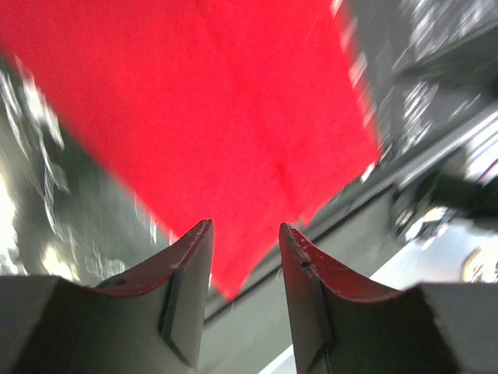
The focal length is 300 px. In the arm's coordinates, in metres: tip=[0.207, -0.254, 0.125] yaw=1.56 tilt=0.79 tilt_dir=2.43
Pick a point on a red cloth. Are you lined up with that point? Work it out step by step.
Red cloth: pixel (216, 104)
Where the gripper would land if lowered straight down: (171, 180)
Error right in the picture ≈ 0.039 m
Error up in the picture ≈ 0.056 m
Picture right, in the arm's axes = (cos(yaw), sin(yaw)) = (cos(1.56), sin(1.56)) = (0.011, 1.000)
Picture up, in the arm's axes = (-sin(yaw), cos(yaw)) = (-1.000, 0.011)
Move = error right × picture right + error up × picture up = 0.039 × (0.011, 1.000) + 0.056 × (-1.000, 0.011) = (-0.056, 0.040) m
New position = tip + move = (0.207, -0.254) + (-0.056, 0.040) = (0.151, -0.214) m
Length of the move = √((-0.056)² + 0.040²) = 0.069 m
Lined up (within 0.02 m)? 0.069 ≥ 0.02, so no
